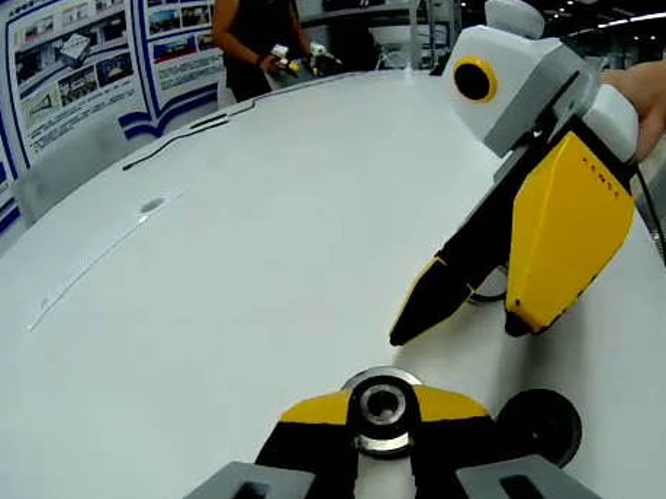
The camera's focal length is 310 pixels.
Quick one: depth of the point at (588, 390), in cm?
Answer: about 10.5 cm
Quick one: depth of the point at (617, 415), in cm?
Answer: about 8.7 cm
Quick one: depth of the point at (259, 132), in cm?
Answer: about 58.8 cm
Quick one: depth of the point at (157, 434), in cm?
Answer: about 13.0 cm
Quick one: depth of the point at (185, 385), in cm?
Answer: about 15.6 cm
